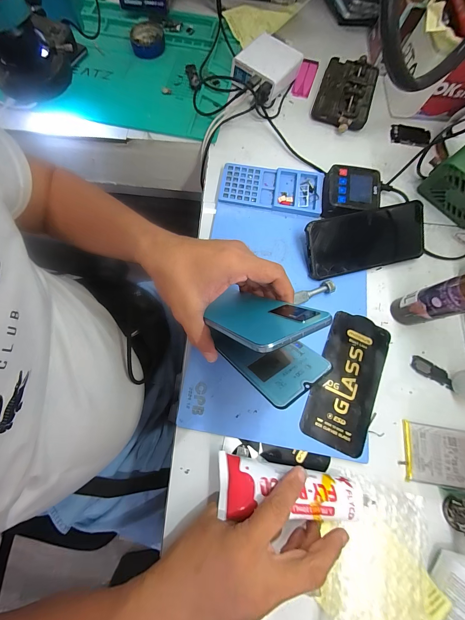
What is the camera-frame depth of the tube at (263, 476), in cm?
25.9
